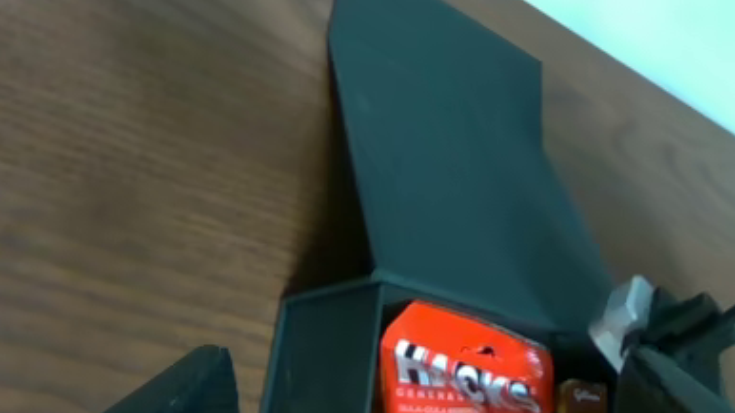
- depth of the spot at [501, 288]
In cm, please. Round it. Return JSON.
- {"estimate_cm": 31}
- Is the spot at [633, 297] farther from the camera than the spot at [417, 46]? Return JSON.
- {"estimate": false}
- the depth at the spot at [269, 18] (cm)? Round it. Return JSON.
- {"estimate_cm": 36}
